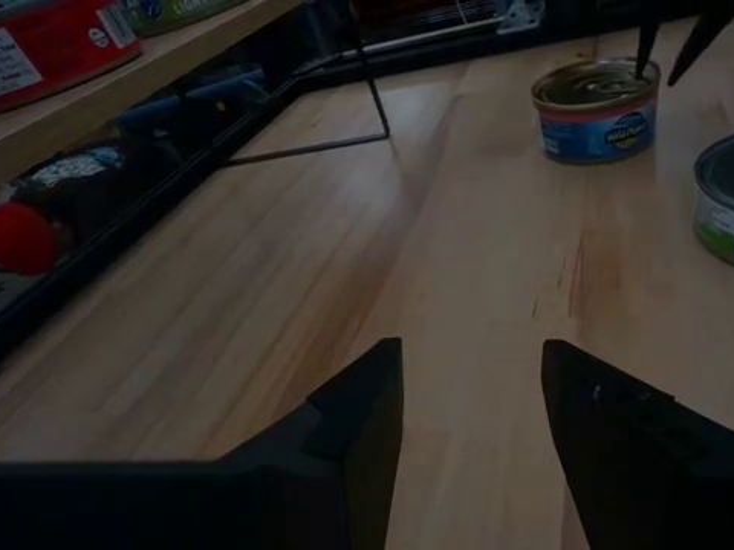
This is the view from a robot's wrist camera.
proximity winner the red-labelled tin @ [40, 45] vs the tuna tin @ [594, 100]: the red-labelled tin
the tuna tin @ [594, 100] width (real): 7.2 centimetres
